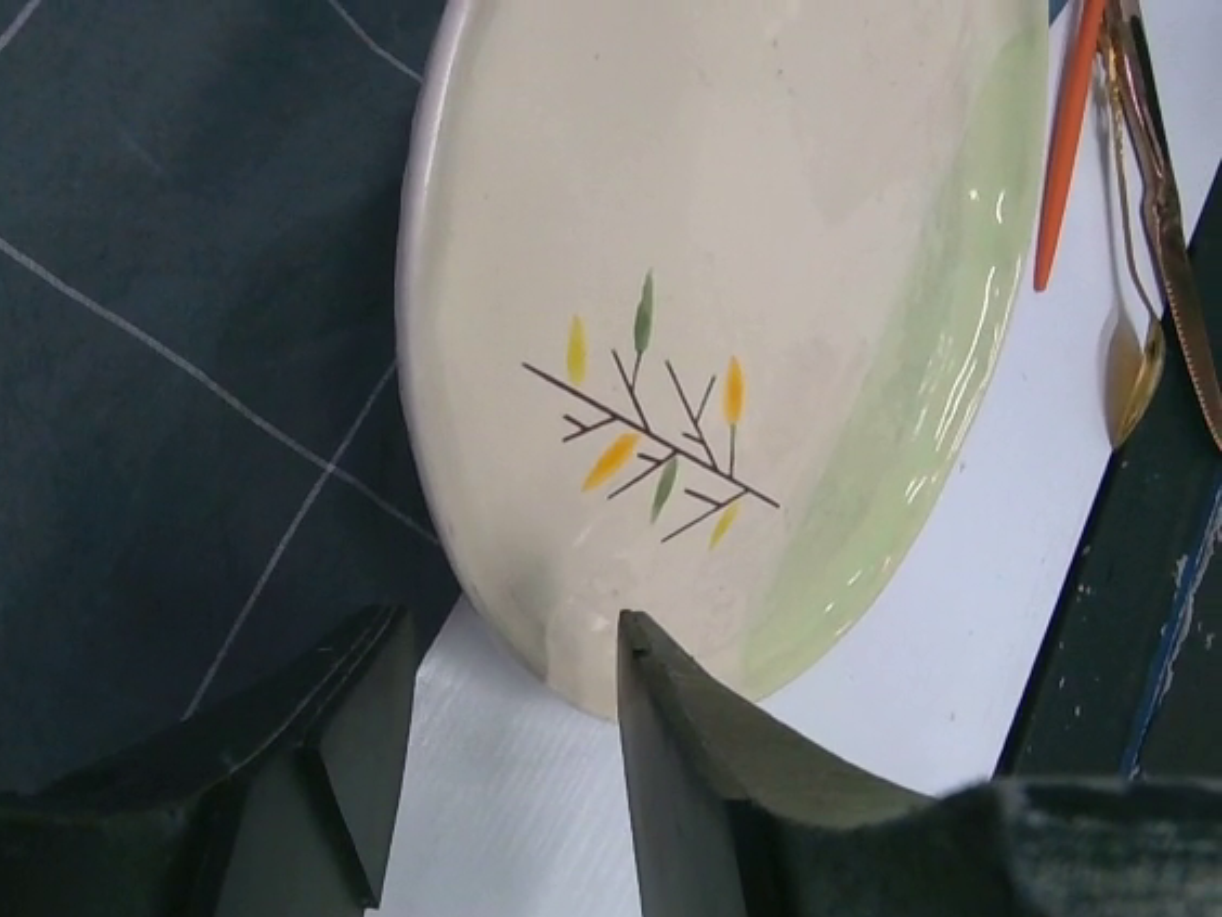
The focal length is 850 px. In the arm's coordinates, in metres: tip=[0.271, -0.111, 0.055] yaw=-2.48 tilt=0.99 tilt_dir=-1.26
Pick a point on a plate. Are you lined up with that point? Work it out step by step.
Plate: pixel (713, 239)
Where the gripper would land if it went straight down: (502, 618)
Gap right in the image ~ 0.042 m
Gap up in the image ~ 0.074 m
Image right, in the arm's axes = (cos(yaw), sin(yaw)) = (cos(-2.48), sin(-2.48)) = (-0.789, -0.614)
Image up, in the arm's axes = (-sin(yaw), cos(yaw)) = (0.614, -0.789)
Move = gap right * image right + gap up * image up = 0.042 * (-0.789, -0.614) + 0.074 * (0.614, -0.789) = (0.012, -0.084) m
New position = tip + move = (0.271, -0.111) + (0.012, -0.084) = (0.283, -0.195) m
Distance to move = sqrt(0.012**2 + (-0.084)**2) = 0.085 m
Lined up (within 0.02 m)? 0.085 >= 0.02, so no
